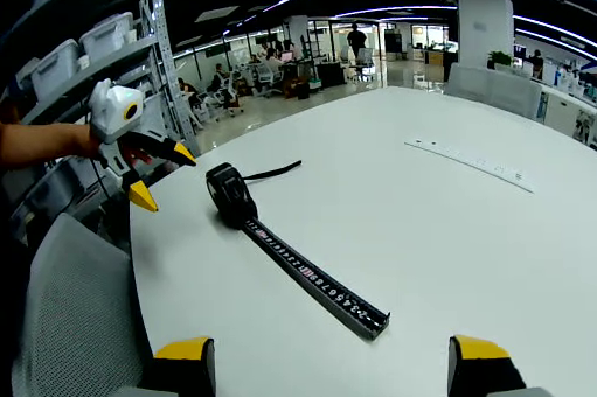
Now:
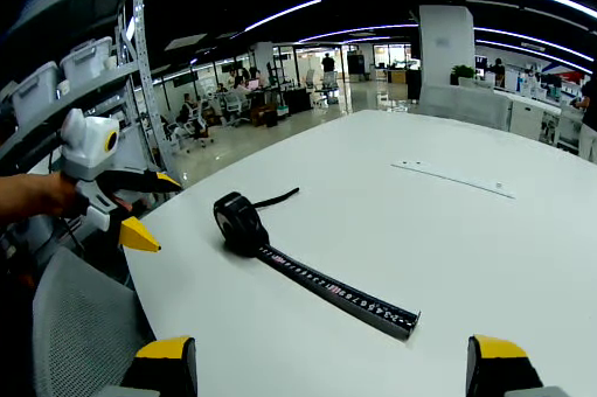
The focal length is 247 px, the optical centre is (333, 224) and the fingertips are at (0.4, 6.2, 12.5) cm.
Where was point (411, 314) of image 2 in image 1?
[380, 312]
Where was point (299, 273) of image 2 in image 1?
[277, 251]
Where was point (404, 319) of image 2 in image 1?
[372, 317]
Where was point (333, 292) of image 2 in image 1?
[305, 275]
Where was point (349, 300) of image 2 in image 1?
[319, 287]
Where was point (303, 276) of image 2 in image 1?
[280, 254]
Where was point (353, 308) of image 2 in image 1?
[321, 297]
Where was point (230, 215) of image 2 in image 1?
[217, 185]
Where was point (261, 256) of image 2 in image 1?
[246, 229]
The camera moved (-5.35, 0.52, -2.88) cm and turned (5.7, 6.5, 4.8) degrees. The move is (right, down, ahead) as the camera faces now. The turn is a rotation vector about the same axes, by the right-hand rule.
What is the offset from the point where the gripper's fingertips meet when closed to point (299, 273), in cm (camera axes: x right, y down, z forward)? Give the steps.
Match in image 1: (277, 251)
Lens distortion: small
Corrected for the turn = (277, 251) rotated by (-5.7, -6.5, -4.8) degrees = (249, 284)
Parallax in x = 249 − 299 = -50 px
Pixels from centre = 249 − 333 = -84 px
Depth = (focal length × move right − pixels from centre × move ahead) ÷ parallax = (247 × (-5.35) − (-84) × (-2.88)) ÷ (-50) = (-1321.45 − 241.92) ÷ (-50) = -1563.37 ÷ (-50) = 31.3 cm
Right of the camera ≈ -4.4 cm
Down from the camera ≈ 6.3 cm
From the fingertips = (right, down, depth) − fingertips = (-4.4, 6.3, 31.3) − (0.4, 6.2, 12.5) = (-4.8, 0.1, 18.8) cm
Between the fingers? no
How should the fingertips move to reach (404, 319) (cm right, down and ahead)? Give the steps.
Match in image 1: (372, 317)
Lens distortion: too large to triangulate
Estimated depth ≈ 23.5 cm
Right of the camera ≈ 7.4 cm
Down from the camera ≈ 9.8 cm
From the fingertips = (right, down, depth) − fingertips = (7.4, 9.8, 23.5) − (0.4, 6.2, 12.5) = (7.0, 3.6, 11.0) cm
Between the fingers? no
